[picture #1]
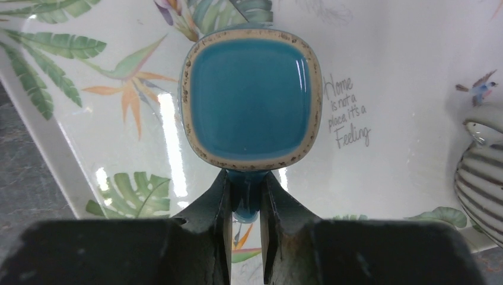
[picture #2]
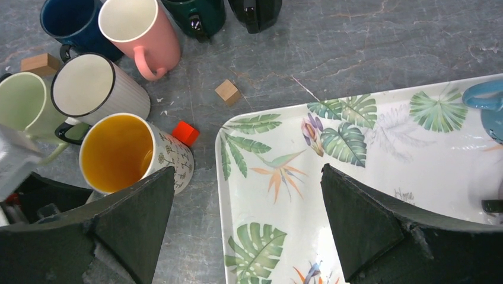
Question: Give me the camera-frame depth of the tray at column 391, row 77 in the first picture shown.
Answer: The camera is 19.3cm from the tray at column 391, row 77 in the first picture shown.

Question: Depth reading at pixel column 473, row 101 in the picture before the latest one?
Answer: Roughly 19.8cm from the viewpoint.

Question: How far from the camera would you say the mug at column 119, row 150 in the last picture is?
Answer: 32.0cm, roughly.

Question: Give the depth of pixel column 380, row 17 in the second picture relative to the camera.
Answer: Its depth is about 38.7cm.

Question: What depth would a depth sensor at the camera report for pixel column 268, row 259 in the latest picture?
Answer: It's roughly 32.5cm from the lens.

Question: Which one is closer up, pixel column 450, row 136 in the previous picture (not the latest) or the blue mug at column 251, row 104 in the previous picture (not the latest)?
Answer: The blue mug at column 251, row 104 in the previous picture (not the latest) is closer.

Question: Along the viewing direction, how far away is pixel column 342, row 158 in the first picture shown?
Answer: Somewhere near 20.9cm.

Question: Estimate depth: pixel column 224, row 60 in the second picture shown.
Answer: Somewhere near 40.7cm.

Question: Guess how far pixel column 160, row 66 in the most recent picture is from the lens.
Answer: Close to 38.7cm.

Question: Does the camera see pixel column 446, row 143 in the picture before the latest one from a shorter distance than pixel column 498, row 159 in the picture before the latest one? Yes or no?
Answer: No.

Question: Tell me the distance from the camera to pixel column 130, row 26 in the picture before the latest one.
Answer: Somewhere near 18.8cm.

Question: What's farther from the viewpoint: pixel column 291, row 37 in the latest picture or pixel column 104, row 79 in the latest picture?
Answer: The farther one is pixel column 291, row 37 in the latest picture.

